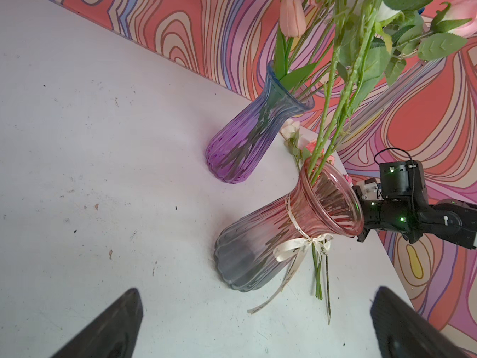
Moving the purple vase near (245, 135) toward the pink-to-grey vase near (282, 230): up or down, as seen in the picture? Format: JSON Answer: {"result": "down"}
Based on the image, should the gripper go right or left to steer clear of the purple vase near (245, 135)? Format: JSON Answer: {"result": "right"}
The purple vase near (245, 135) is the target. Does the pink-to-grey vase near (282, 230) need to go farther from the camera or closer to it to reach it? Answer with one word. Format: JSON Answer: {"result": "farther"}
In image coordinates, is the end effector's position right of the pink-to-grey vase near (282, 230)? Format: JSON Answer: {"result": false}
